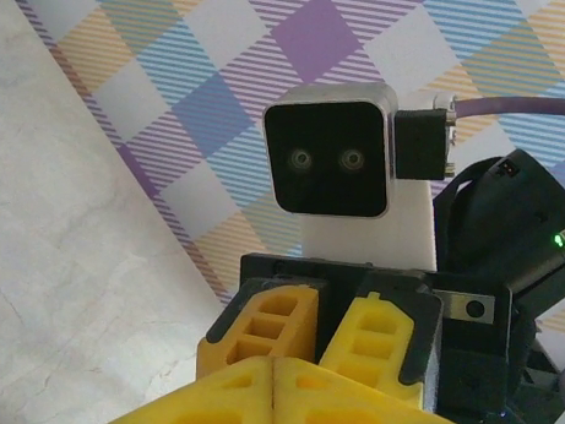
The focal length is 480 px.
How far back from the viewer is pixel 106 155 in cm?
60.8

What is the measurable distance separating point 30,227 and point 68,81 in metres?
0.28

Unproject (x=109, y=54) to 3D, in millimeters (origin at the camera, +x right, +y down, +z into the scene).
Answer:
(-248, -226, 677)

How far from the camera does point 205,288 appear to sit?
2.106ft

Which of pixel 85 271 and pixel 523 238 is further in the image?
pixel 85 271

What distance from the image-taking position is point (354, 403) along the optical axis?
0.237 feet

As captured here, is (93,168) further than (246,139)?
No

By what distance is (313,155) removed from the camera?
0.539ft

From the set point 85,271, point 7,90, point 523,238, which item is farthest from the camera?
point 7,90

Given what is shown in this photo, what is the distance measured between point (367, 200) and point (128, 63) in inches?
23.81

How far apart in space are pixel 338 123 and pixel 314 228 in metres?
0.04

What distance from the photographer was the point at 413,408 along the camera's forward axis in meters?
0.07

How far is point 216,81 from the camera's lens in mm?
662

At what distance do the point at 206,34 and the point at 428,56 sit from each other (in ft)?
0.97

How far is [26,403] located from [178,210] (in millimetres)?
403

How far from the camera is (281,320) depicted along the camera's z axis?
0.14 meters

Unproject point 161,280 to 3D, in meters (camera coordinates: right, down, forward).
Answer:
(-0.142, 0.080, 0.562)

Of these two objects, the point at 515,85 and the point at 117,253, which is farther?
the point at 515,85

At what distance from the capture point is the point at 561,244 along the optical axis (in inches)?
8.57

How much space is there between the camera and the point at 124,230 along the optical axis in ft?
1.81

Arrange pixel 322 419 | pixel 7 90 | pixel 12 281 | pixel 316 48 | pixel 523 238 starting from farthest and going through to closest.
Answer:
pixel 316 48
pixel 7 90
pixel 12 281
pixel 523 238
pixel 322 419

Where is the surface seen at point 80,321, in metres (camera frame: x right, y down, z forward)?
(-0.177, 0.096, 0.416)

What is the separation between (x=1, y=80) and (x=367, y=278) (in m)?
0.51
